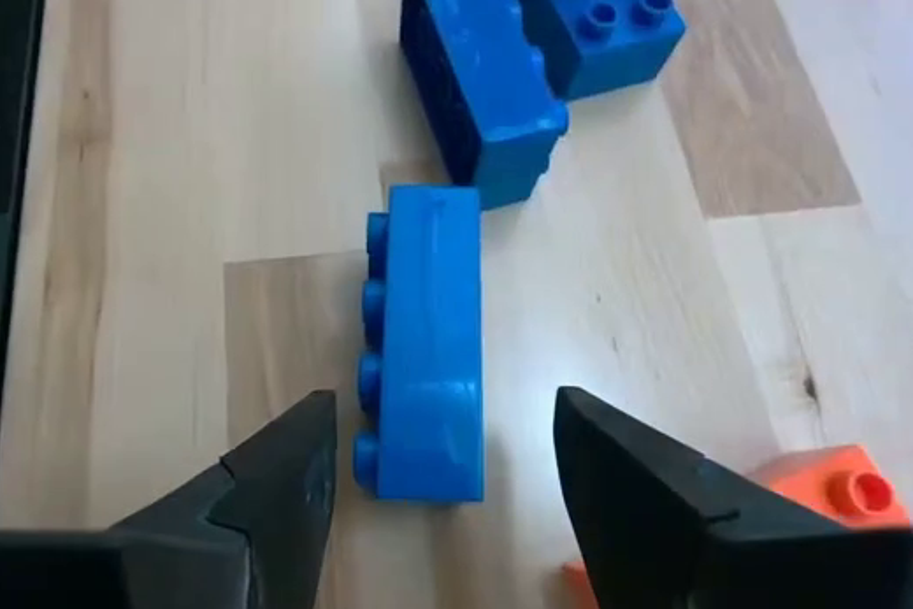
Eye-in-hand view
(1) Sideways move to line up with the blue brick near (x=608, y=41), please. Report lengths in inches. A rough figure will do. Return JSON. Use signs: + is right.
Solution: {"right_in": 2}
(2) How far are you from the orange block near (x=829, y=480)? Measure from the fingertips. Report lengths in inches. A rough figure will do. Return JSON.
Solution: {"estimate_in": 3}
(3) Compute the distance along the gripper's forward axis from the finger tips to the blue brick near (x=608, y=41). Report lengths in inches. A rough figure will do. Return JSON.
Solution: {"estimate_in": 3}
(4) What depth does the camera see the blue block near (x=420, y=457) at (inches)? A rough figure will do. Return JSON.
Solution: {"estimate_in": 4}
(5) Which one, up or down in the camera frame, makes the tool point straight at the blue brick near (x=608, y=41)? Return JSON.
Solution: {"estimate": "up"}
